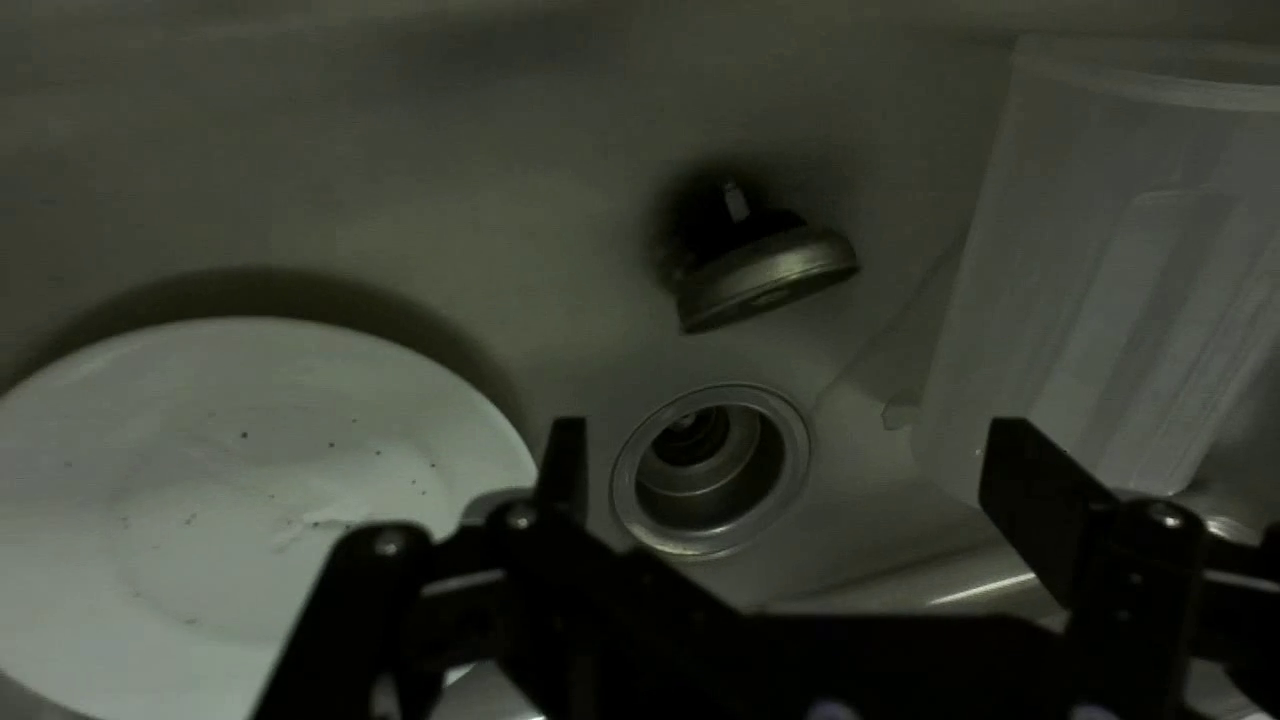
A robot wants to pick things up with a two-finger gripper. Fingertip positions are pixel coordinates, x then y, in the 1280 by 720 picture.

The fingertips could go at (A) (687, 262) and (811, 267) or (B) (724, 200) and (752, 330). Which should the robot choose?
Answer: B

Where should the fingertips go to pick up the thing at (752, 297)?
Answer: [[730, 207], [769, 317]]

